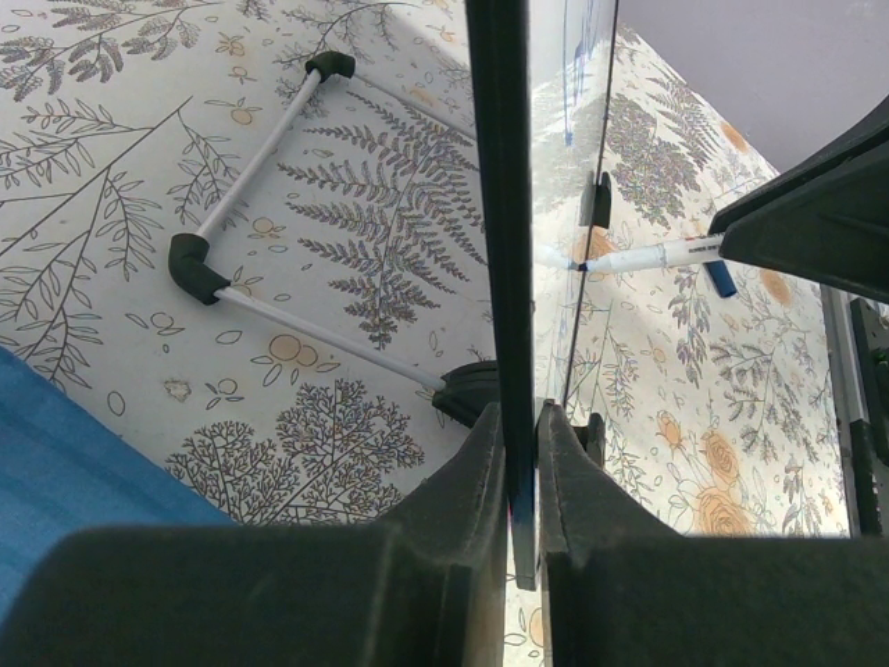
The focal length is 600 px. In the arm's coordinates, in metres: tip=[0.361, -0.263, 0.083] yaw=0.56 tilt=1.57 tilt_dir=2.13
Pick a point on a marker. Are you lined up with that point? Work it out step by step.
Marker: pixel (692, 250)
Spot straight below the gripper: (395, 520)
Error right in the picture ≈ 0.066 m
Error up in the picture ≈ 0.090 m
Picture right, in the arm's axes = (cos(yaw), sin(yaw)) = (cos(0.56), sin(0.56)) = (0.847, 0.531)
Picture up, in the arm's axes = (-sin(yaw), cos(yaw)) = (-0.531, 0.847)
Move = error right * picture right + error up * picture up = 0.066 * (0.847, 0.531) + 0.090 * (-0.531, 0.847) = (0.008, 0.111) m
Target = tip + move = (0.361, -0.263) + (0.008, 0.111) = (0.369, -0.152) m
Length of the move = sqrt(0.008^2 + 0.111^2) = 0.111 m
Lined up (within 0.02 m)? 0.111 >= 0.02, so no
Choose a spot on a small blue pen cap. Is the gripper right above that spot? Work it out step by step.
Small blue pen cap: pixel (724, 288)
Spot straight below the gripper: (395, 520)
Error right in the picture ≈ 0.215 m
Error up in the picture ≈ 0.222 m
Picture right, in the arm's axes = (cos(yaw), sin(yaw)) = (cos(0.56), sin(0.56)) = (0.847, 0.531)
Picture up, in the arm's axes = (-sin(yaw), cos(yaw)) = (-0.531, 0.847)
Move = error right * picture right + error up * picture up = 0.215 * (0.847, 0.531) + 0.222 * (-0.531, 0.847) = (0.064, 0.302) m
Target = tip + move = (0.361, -0.263) + (0.064, 0.302) = (0.425, 0.039) m
Length of the move = sqrt(0.064^2 + 0.302^2) = 0.309 m
Lined up (within 0.02 m)? 0.309 >= 0.02, so no
